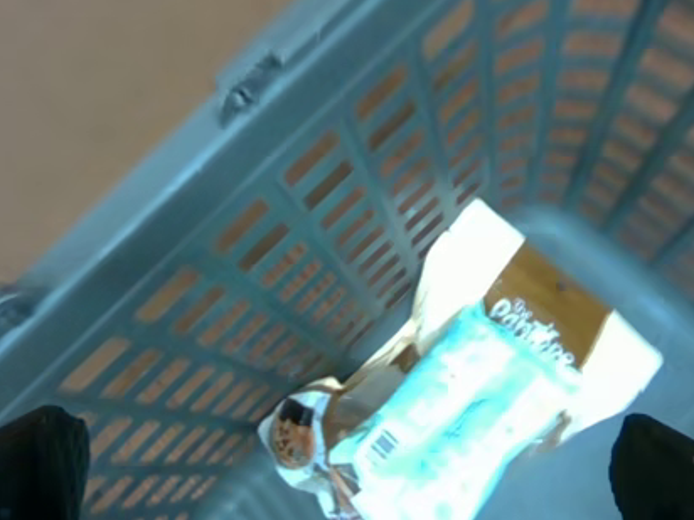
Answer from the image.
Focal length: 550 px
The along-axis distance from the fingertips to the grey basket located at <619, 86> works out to 19.0 centimetres.
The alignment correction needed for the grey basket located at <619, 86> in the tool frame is 12.9 centimetres right and 2.7 centimetres up.
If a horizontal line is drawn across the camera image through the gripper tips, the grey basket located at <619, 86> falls above it.
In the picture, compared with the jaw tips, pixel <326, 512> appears lower.
